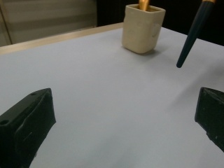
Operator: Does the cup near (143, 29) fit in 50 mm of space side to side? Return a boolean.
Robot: false
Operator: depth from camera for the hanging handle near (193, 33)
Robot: roughly 221 mm
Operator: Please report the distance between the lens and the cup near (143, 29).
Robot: roughly 366 mm
